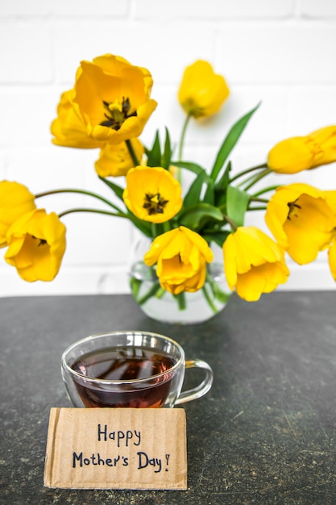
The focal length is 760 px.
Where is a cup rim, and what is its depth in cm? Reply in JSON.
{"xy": [120, 380], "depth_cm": 59.5}
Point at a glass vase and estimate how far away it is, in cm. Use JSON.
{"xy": [180, 302], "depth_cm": 83.3}
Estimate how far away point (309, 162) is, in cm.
72.2
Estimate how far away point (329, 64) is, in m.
1.013
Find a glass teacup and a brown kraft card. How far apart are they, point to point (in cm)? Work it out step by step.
Glass teacup: at (129, 371), depth ≈ 61.3 cm
Brown kraft card: at (117, 449), depth ≈ 56.6 cm
Difference in the image plane ≈ 5.1 cm
Depth difference = 61.3 − 56.6 = 4.7 cm
Distance = √(difference in the image plane² + depth difference²) = √(5.1² + 4.7²) = 6.9 cm
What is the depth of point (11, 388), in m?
0.715
